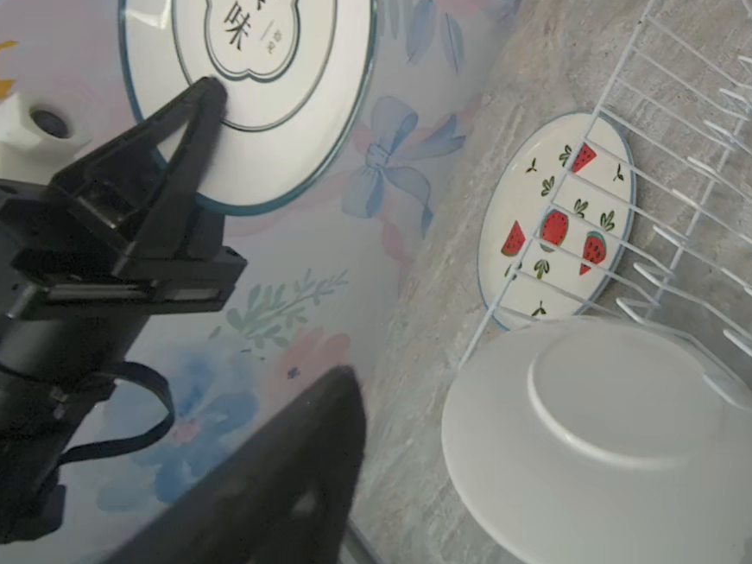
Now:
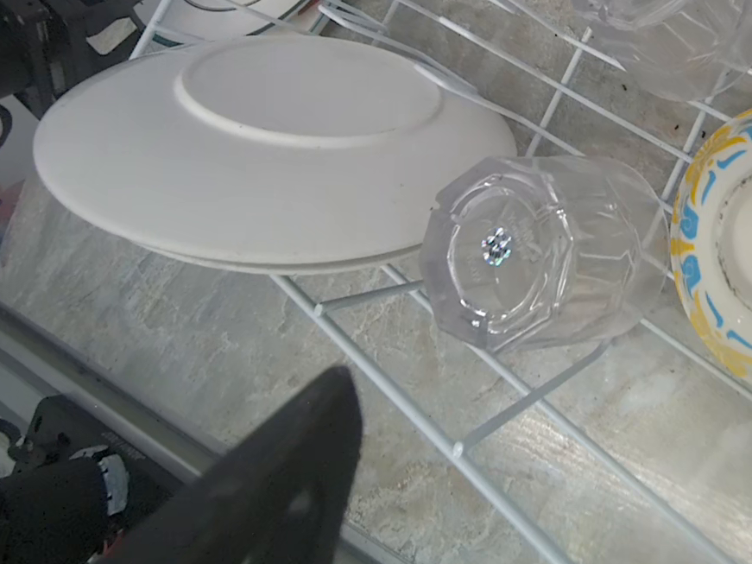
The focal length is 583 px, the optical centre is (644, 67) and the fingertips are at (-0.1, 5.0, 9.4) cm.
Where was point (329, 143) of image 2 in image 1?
[649, 464]
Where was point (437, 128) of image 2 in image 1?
[724, 444]
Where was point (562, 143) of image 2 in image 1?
out of view
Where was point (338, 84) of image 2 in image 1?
[643, 388]
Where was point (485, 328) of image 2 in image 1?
out of view
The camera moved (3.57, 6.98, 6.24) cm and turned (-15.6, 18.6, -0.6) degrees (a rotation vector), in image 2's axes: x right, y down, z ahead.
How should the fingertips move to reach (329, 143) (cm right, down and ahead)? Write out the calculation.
Match in image 1: (649, 464)
Lens distortion: small
Corrected for the turn = (649, 464) rotated by (15.6, -18.6, 0.6) degrees = (462, 275)
Shift in x = 462 - 329 = 133 px
Pixels from centre = 462 - 644 = -182 px
Depth = (focal length · move right - pixels from centre · move ahead) / shift = (583 · 3.57 - (-182) · 6.24) / 133 = (2081.31 - (-1135.68)) / 133 = 3216.99 / 133 = 24.2 cm
Right of the camera ≈ -13.0 cm
Down from the camera ≈ 2.9 cm
From the fingertips = (right, down, depth) - fingertips = (-13.0, 2.9, 24.2) - (-0.1, 5.0, 9.4) = (-12.9, -2.1, 14.8) cm
Between the fingers? no
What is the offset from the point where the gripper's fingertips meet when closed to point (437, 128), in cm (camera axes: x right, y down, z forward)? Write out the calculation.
Match in image 1: (724, 444)
Lens distortion: small, but non-square pixels can throw off triangulation
Depth by eye ≈ 28.3 cm
Right of the camera ≈ -10.0 cm
Down from the camera ≈ 2.7 cm
From the fingertips = (right, down, depth) - fingertips = (-10.0, 2.7, 28.3) - (-0.1, 5.0, 9.4) = (-9.9, -2.3, 18.9) cm
Between the fingers? no
